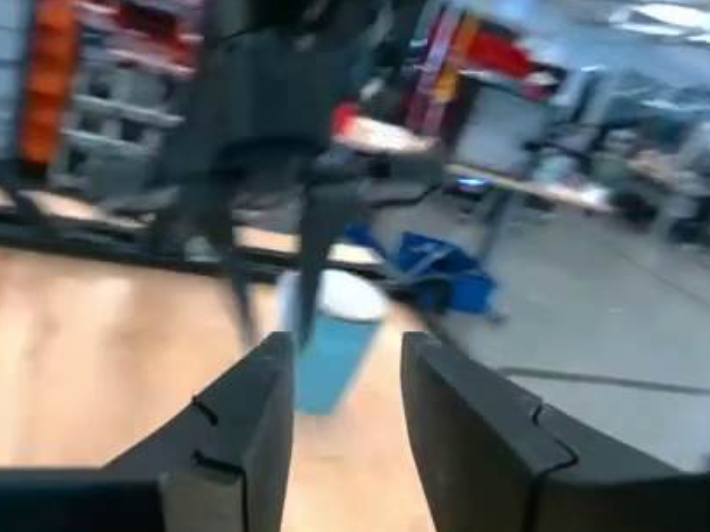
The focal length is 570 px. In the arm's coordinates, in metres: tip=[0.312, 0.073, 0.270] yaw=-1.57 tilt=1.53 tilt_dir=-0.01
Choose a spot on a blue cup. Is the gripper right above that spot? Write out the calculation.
Blue cup: pixel (351, 304)
Where the gripper would land: below the image
Gap right in the image ≈ 0.089 m
Gap up in the image ≈ 0.360 m
Image right, in the arm's axes = (cos(yaw), sin(yaw)) = (cos(-1.57), sin(-1.57)) = (0.001, -1.000)
Image up, in the arm's axes = (-sin(yaw), cos(yaw)) = (1.000, 0.001)
Move = gap right × image right + gap up × image up = 0.089 × (0.001, -1.000) + 0.360 × (1.000, 0.001) = (0.360, -0.089) m
Goal = tip + move = (0.312, 0.073) + (0.360, -0.089) = (0.672, -0.016) m
Length of the move = √(0.360² + (-0.089)²) = 0.371 m
Lined up (within 0.02 m)? 0.371 ≥ 0.02, so no
